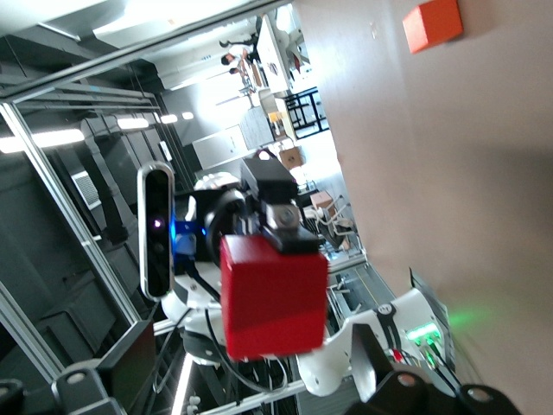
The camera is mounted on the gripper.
Prompt: Measuring distance in pixels from the image's bottom edge, which of the red block at column 273, row 293 or the orange block at column 433, row 23 is farther?
Response: The orange block

Prompt: If you guide a person sharing the camera's view toward the orange block at column 433, row 23 by clock directions, with 12 straight ahead, is it closer to 9 o'clock or 3 o'clock?
Response: 3 o'clock

Prompt: If the red block at column 273, row 293 and the orange block at column 433, row 23 were towed in a line straight toward the camera, would the orange block at column 433, row 23 be in front?
Response: No

Prompt: If x increases rightward in the image, is the image x of the orange block at column 433, row 23 minus the image x of the red block at column 273, row 293 positive or negative?
Response: Positive

